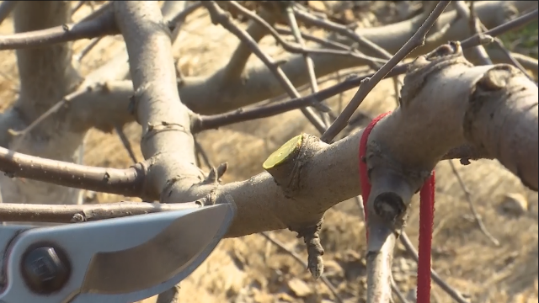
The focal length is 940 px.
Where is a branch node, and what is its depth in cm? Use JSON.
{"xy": [312, 247], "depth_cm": 29.4}
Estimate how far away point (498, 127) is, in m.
0.209
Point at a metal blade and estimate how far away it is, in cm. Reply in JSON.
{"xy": [157, 255], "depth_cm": 27.7}
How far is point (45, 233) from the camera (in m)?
0.277
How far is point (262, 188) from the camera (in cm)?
29.9
